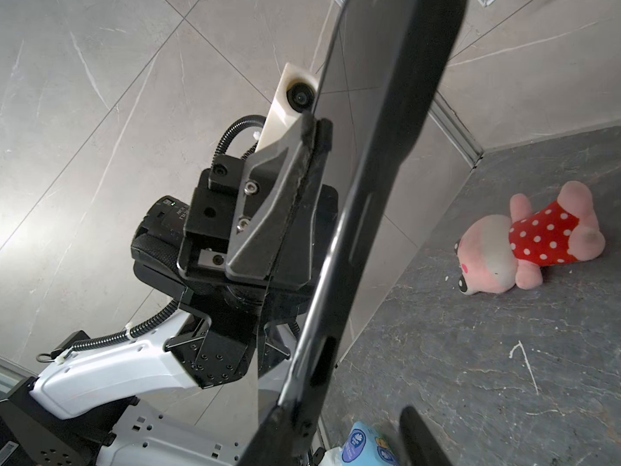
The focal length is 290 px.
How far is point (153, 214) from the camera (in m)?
0.21
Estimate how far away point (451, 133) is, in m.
0.76
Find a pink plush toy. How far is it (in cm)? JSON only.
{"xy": [502, 249], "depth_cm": 41.7}
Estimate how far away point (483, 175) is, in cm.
69.2
